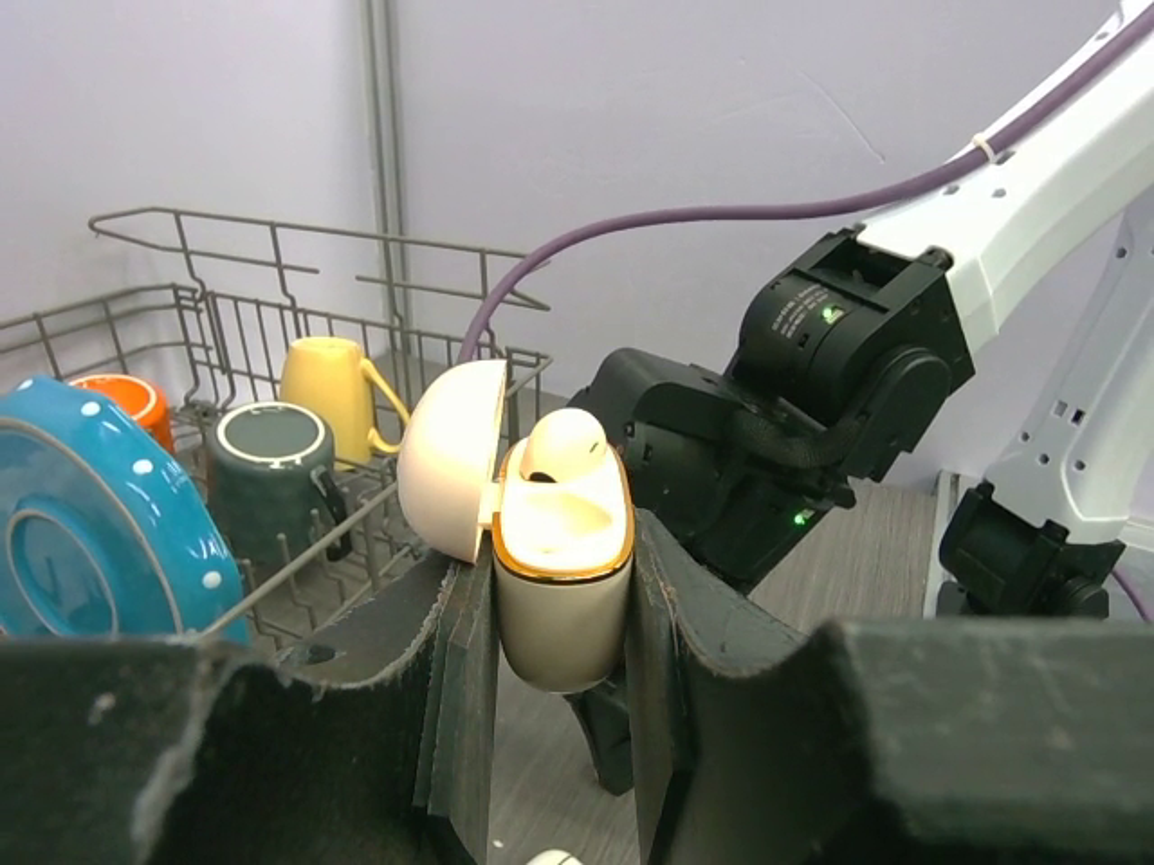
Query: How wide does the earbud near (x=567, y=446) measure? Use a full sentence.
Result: A gripper closing on the earbud near (x=567, y=446) needs an opening of about 1.3 centimetres.
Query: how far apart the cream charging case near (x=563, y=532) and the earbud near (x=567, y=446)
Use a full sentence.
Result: A string stretched from the cream charging case near (x=563, y=532) to the earbud near (x=567, y=446) would measure 1.5 centimetres.
